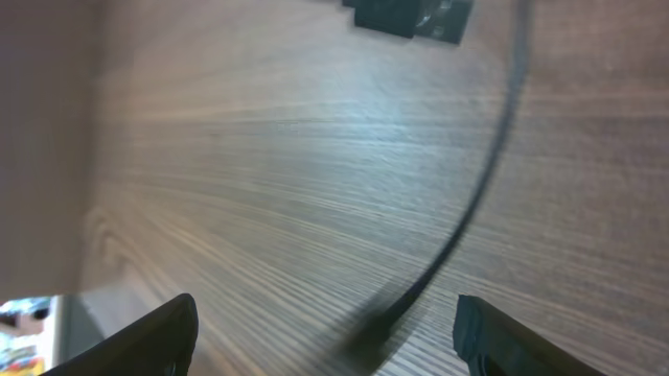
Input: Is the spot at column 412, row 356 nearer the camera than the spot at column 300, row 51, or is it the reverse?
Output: the spot at column 412, row 356
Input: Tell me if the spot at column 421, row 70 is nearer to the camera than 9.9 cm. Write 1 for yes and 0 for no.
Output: 0
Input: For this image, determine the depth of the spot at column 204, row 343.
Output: 37.0 cm
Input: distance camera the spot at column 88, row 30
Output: 73.6 cm
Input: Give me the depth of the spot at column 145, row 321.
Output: 7.3 cm
